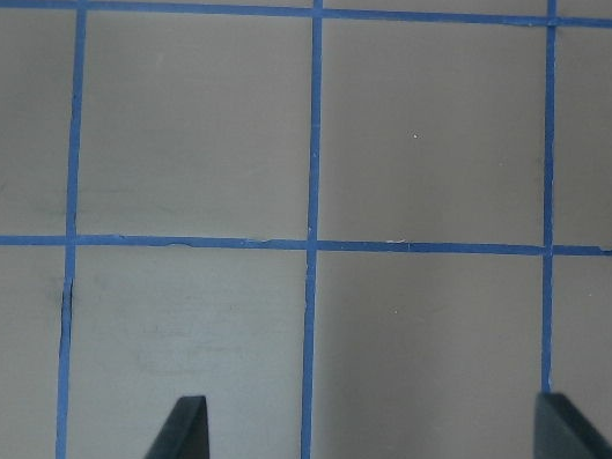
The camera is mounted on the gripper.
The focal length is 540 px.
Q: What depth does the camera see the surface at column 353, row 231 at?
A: It's roughly 539 mm from the lens.
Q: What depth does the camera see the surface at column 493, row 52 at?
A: It's roughly 538 mm from the lens.
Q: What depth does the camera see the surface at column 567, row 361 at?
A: It's roughly 533 mm from the lens.
